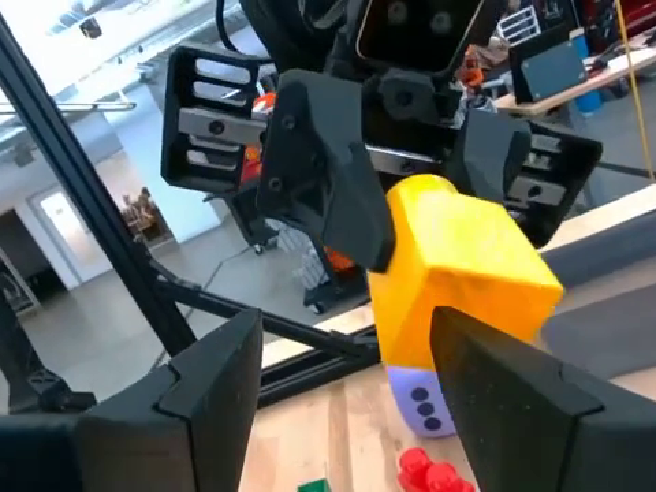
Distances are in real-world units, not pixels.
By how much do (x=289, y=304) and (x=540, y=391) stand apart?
3.058m

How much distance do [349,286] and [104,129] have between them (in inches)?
150.98

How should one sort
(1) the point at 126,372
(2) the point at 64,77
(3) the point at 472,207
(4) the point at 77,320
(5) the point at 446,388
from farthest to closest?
(4) the point at 77,320
(2) the point at 64,77
(1) the point at 126,372
(3) the point at 472,207
(5) the point at 446,388

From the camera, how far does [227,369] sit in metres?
0.073

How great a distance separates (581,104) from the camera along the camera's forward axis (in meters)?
3.926

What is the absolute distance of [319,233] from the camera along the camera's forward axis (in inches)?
6.24

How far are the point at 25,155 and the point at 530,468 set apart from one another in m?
5.727

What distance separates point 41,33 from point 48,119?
4.133 metres

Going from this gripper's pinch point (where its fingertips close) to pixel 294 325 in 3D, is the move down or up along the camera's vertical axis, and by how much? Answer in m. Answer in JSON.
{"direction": "down", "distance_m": 0.089}

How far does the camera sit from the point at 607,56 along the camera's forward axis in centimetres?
214.7

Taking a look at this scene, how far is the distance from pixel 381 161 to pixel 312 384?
1.615 feet

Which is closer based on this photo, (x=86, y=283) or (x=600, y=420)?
(x=600, y=420)

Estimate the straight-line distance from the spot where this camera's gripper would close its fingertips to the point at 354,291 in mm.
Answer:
2677

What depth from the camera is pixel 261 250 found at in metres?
4.660

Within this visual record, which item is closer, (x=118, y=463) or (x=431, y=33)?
(x=118, y=463)

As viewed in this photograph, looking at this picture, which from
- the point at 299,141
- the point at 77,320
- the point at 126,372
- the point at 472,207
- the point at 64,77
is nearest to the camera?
the point at 472,207

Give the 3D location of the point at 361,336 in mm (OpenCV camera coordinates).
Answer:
(45, 125, 613)

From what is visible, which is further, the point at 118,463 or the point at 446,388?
the point at 446,388

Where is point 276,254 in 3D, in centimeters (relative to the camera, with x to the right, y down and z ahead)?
(-50.7, 8.7, 429.5)

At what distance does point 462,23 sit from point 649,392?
0.383m

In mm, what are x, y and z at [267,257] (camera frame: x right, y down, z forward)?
(-613, 116, 4381)

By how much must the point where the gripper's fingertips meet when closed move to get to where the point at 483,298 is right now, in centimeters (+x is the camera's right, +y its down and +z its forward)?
(3.0, -0.8, -1.0)

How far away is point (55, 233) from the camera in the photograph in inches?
189.98

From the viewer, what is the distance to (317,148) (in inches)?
6.61

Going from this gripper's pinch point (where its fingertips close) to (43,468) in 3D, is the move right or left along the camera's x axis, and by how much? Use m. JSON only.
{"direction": "left", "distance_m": 0.027}

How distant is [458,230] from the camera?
109mm

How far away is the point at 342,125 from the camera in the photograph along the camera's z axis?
155 millimetres
